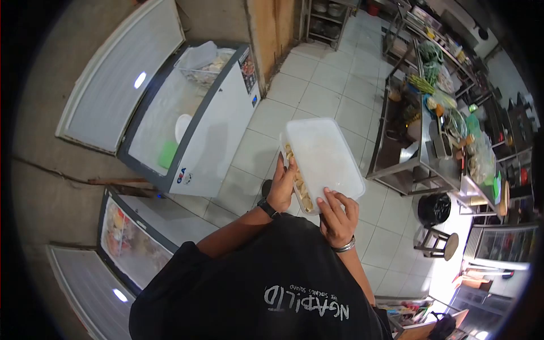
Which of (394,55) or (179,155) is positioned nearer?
(179,155)

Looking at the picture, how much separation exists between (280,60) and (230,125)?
106.1 centimetres

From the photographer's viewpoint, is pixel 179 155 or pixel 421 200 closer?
pixel 179 155

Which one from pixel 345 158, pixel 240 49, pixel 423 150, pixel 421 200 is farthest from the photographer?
pixel 421 200

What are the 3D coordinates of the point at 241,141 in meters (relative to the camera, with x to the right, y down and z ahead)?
(-0.335, -0.266, 1.541)

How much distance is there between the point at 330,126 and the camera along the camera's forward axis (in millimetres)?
450

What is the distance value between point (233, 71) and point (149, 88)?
1.975ft

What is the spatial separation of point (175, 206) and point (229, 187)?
55.9cm

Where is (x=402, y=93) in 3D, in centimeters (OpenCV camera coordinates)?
(128.1, -80.4, 134.0)

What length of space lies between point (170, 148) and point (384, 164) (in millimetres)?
1856

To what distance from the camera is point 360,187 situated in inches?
16.18

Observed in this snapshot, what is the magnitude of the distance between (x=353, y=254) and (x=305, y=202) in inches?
7.38

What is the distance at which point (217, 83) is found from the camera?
0.872m

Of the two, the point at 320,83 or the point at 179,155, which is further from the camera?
the point at 320,83

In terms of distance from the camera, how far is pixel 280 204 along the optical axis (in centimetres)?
41.6

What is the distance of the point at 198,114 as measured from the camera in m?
0.843

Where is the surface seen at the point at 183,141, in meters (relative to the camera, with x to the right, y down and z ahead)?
(-0.499, -0.154, 0.815)

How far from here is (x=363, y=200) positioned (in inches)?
57.29

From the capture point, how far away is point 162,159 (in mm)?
1144

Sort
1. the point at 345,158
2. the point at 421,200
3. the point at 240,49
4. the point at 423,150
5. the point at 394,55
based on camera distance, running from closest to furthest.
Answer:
the point at 345,158, the point at 423,150, the point at 240,49, the point at 421,200, the point at 394,55

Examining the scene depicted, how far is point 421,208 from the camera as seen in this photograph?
4.366 ft

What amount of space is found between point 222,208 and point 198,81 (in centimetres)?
108.6

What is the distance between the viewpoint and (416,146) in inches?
54.75
